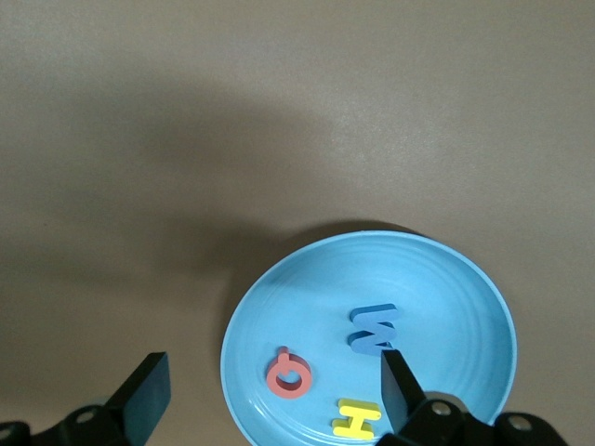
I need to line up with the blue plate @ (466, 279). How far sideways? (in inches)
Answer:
4.7 in to the right
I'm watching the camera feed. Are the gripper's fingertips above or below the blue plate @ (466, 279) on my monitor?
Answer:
below
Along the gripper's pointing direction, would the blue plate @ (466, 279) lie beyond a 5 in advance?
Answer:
no
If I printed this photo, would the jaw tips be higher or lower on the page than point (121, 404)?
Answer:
higher
